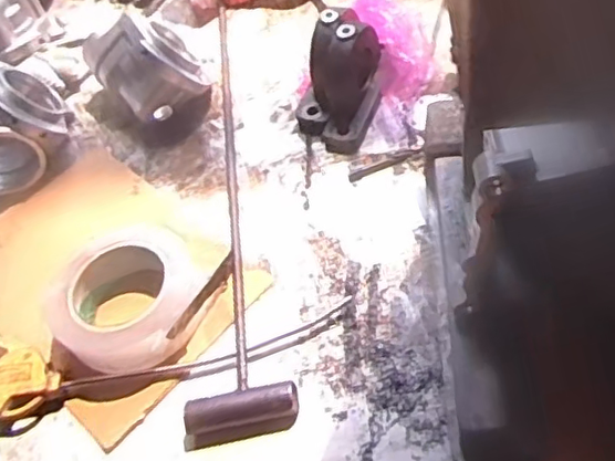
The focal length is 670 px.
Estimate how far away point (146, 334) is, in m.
0.54
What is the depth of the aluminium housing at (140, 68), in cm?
73.4
